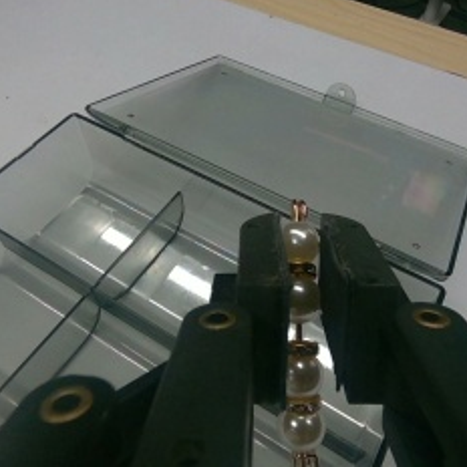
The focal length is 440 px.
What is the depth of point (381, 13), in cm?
38.6
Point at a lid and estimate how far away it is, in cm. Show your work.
Pixel: (280, 139)
Endpoints: (157, 78), (464, 216)
Apparent span = √((464 − 157)² + (216 − 78)²) = 337 px
Actual span ≈ 21.1 cm
Depth = focal length × actual span / apparent span = 440 × 21.1 / 337 = 27.5 cm
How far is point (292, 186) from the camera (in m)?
0.244
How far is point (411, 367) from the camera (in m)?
0.062
